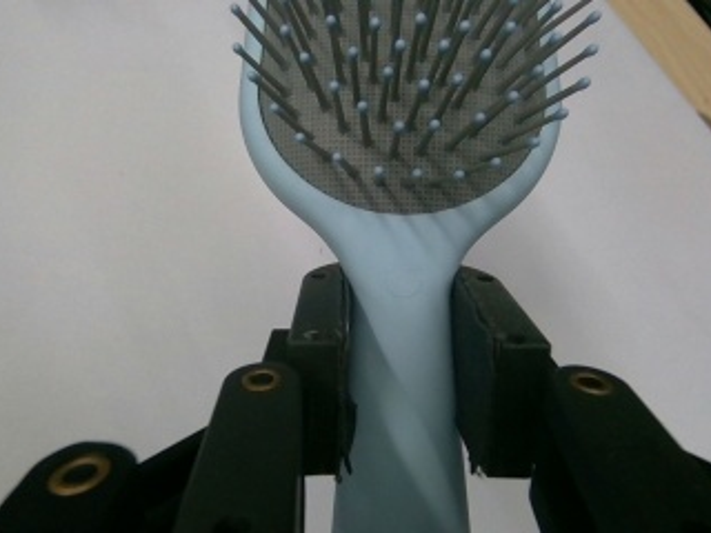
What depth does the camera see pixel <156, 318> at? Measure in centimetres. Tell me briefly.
Looking through the camera, pixel <156, 318> is about 25.5 cm away.
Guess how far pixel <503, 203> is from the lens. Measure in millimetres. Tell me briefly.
Relative to the camera, pixel <503, 203> sits at a depth of 97 mm.
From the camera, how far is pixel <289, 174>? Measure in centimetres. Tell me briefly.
The range from the camera to pixel <289, 174> is 9.6 cm.
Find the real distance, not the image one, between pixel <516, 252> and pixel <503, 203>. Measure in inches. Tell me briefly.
The direct distance between pixel <516, 252> and pixel <503, 203> works out to 8.2 in.
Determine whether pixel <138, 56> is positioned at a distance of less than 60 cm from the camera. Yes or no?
Yes
